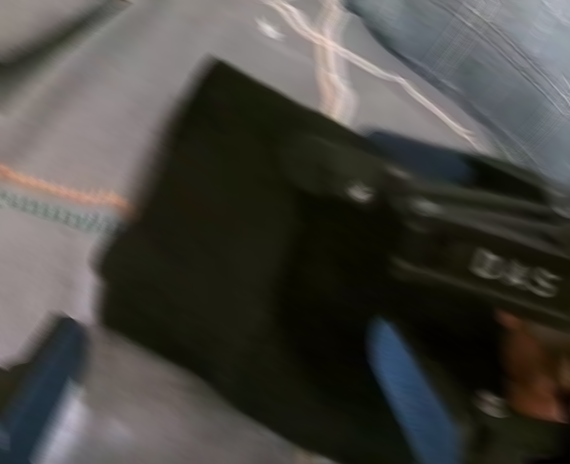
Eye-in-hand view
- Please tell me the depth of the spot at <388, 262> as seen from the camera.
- It's about 150 mm away.
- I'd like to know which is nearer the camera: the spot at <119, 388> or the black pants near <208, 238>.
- Should be the spot at <119, 388>.
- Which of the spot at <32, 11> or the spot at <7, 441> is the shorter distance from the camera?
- The spot at <7, 441> is closer.
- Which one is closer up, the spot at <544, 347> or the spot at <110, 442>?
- That would be the spot at <110, 442>.
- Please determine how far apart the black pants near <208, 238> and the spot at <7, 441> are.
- That's roughly 91 mm.
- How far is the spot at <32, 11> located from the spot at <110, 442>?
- About 163 mm.
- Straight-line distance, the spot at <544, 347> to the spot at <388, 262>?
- Somewhere around 72 mm.
